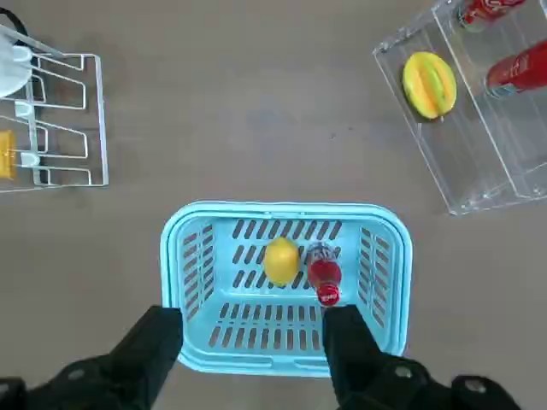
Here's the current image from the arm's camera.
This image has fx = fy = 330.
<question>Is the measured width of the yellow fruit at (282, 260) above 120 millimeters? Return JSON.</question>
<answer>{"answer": false}</answer>
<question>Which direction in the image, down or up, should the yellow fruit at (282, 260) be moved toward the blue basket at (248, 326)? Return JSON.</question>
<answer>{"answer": "down"}</answer>
